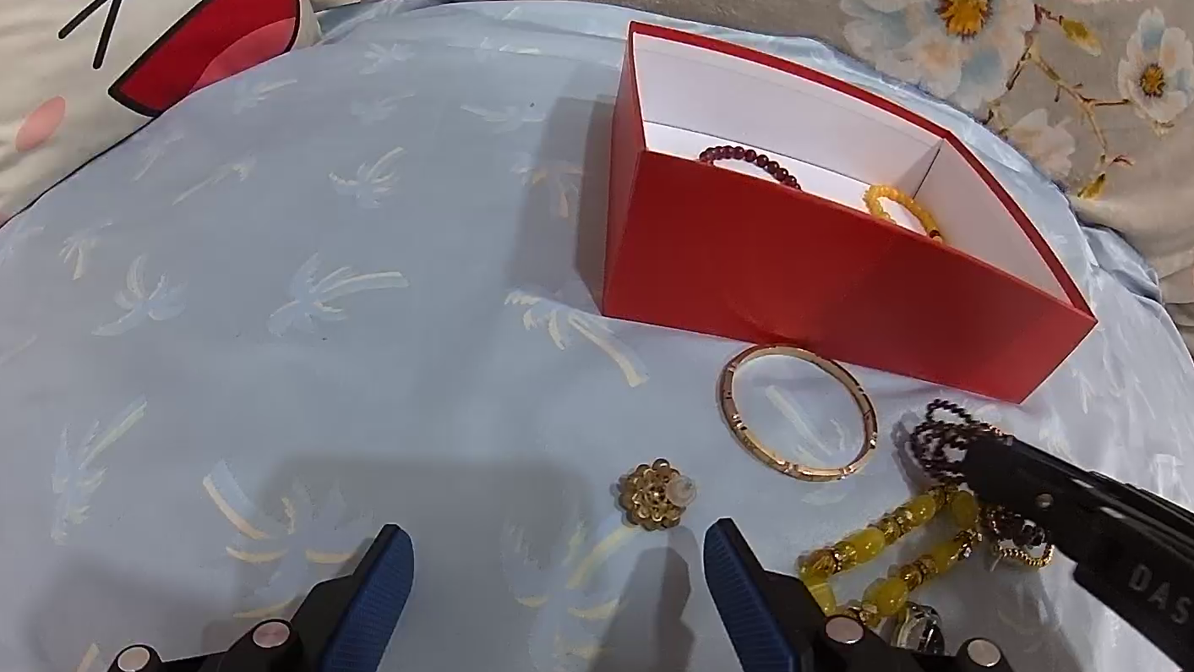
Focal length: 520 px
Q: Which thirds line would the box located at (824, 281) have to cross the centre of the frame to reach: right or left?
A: left
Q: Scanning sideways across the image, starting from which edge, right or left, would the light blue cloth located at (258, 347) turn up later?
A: right
